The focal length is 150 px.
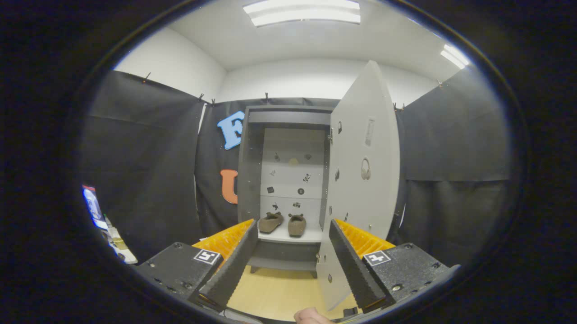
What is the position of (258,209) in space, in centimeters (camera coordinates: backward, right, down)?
(-75.8, -19.3, 29.8)

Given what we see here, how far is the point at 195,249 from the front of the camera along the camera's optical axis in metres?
0.07

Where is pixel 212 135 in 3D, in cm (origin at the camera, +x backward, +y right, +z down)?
(-111.4, -70.3, -28.1)

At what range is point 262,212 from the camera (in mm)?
795

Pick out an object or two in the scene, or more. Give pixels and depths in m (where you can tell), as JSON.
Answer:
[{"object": "cabinet door", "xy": [365, 180]}, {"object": "shoe cabinet", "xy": [252, 180], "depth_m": 0.676}]

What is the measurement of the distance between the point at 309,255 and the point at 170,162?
1.21 metres

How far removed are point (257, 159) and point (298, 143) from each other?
0.25m

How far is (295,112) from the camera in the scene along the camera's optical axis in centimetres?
56.5

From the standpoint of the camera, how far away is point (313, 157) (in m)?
0.81

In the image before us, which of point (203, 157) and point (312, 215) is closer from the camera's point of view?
point (312, 215)

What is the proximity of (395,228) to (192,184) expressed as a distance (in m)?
1.80

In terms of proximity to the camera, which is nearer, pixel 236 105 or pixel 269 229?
pixel 269 229

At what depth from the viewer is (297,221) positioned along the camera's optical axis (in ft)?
2.06

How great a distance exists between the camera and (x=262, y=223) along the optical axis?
1.890ft

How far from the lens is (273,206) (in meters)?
0.80

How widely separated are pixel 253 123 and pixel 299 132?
0.32 meters

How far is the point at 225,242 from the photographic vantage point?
0.09m

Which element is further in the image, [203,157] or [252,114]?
[203,157]
